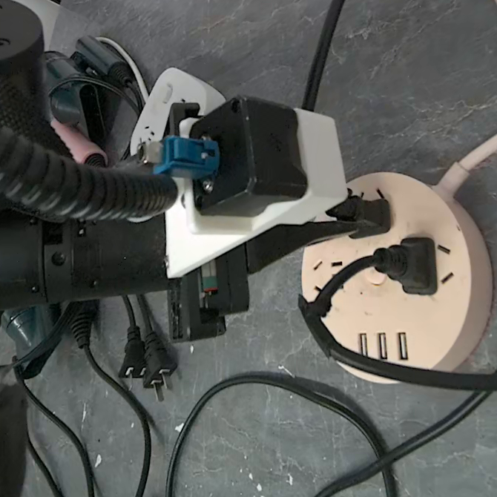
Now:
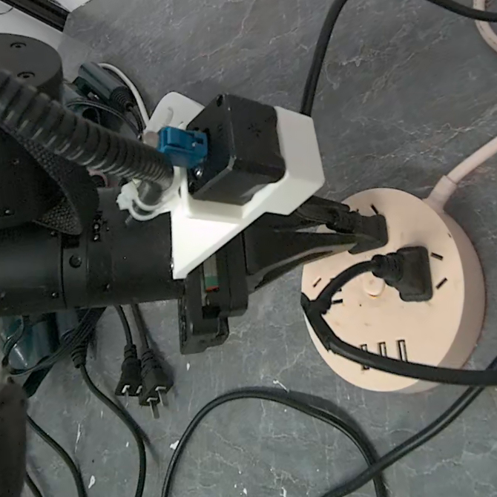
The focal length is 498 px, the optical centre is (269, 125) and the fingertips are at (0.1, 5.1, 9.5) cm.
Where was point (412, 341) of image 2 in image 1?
[414, 335]
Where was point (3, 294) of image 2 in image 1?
out of view
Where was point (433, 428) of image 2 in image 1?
[446, 422]
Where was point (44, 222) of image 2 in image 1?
[23, 208]
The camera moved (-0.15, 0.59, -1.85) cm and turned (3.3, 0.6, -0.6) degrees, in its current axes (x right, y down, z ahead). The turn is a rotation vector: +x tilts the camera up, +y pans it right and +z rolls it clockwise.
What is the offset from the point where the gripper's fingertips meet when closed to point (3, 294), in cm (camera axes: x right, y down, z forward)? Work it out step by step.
Match in image 1: out of view, so can't triangulate
Depth by eye ≈ 22.1 cm
Right of the camera ≈ -11.8 cm
Down from the camera ≈ 7.0 cm
Offset = (right, down, depth) − fingertips = (-11.8, 7.0, 22.1) − (0.1, 5.1, 9.5) = (-11.9, 1.9, 12.6) cm
If I closed now, would that point be between the fingertips? no
